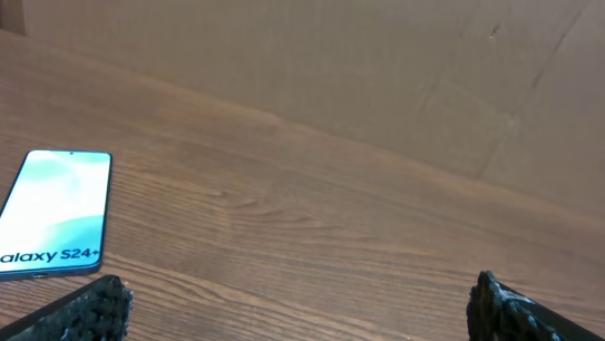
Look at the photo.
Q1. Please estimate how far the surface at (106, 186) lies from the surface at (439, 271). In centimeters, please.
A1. roughly 35.3 cm

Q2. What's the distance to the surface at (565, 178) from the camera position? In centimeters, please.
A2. roughly 63.4 cm

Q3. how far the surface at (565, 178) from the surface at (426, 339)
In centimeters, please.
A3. roughly 50.0 cm

